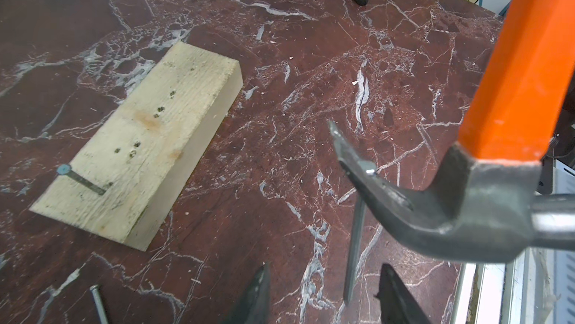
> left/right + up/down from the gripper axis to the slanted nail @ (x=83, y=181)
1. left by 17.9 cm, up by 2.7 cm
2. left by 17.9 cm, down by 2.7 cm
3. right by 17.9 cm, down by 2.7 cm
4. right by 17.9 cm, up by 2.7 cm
2. left by 17.9 cm, down by 2.7 cm
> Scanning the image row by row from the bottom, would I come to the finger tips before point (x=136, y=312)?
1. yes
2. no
2. no
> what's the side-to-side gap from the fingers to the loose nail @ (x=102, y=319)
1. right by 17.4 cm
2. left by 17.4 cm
2. left by 17.4 cm
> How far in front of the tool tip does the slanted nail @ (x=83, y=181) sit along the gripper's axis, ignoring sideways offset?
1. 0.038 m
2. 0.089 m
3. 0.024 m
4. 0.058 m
2. 0.089 m
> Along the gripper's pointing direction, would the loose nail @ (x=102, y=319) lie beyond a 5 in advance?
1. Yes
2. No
2. No
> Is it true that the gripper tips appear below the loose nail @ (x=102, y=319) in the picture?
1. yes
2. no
2. no
